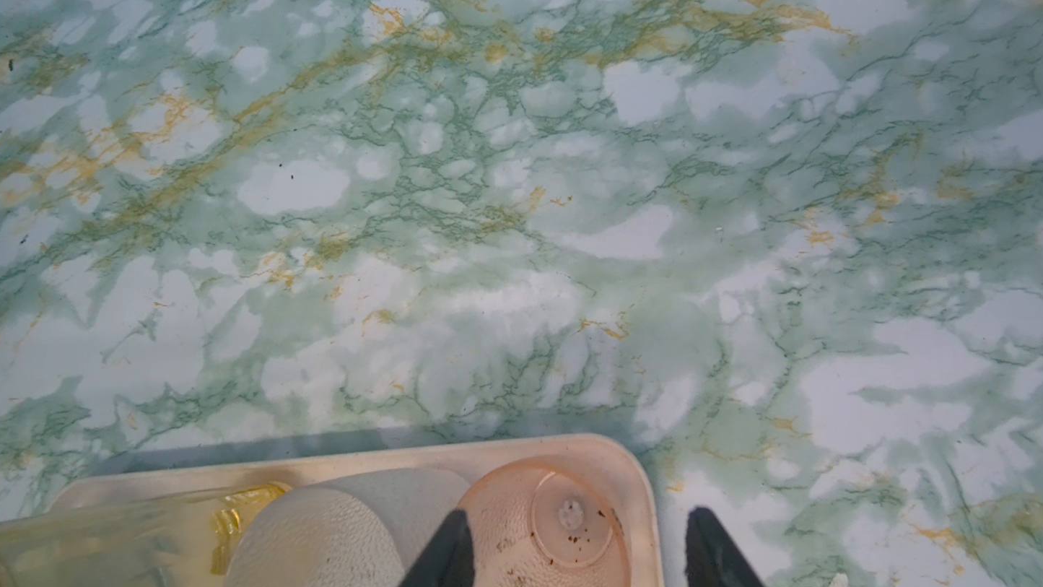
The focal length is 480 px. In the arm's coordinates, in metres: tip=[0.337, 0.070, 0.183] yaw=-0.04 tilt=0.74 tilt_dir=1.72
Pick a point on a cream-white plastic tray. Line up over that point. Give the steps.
Cream-white plastic tray: pixel (589, 453)
Spot straight below the gripper: (624, 449)
Gap right in the image ≈ -0.019 m
Gap up in the image ≈ -0.003 m
Image right, in the arm's axes = (cos(yaw), sin(yaw)) = (cos(-0.04), sin(-0.04)) = (0.999, -0.040)
Image up, in the arm's axes = (-sin(yaw), cos(yaw)) = (0.040, 0.999)
Move = gap right × image right + gap up × image up = -0.019 × (0.999, -0.040) + (-0.003) × (0.040, 0.999) = (-0.019, -0.002) m
New position = tip + move = (0.337, 0.070) + (-0.019, -0.002) = (0.318, 0.068) m
Distance to move = √((-0.019)² + (-0.002)²) = 0.019 m
Lined up already (within 0.02 m)? 0.019 < 0.02, so yes
